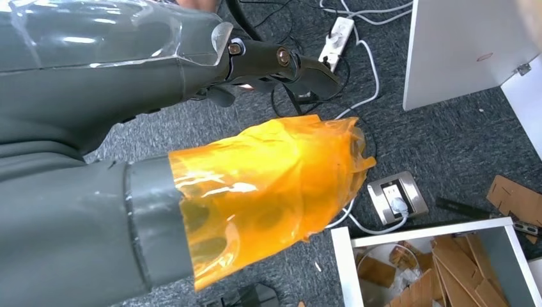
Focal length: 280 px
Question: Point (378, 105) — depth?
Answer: Approximately 28.2 inches.

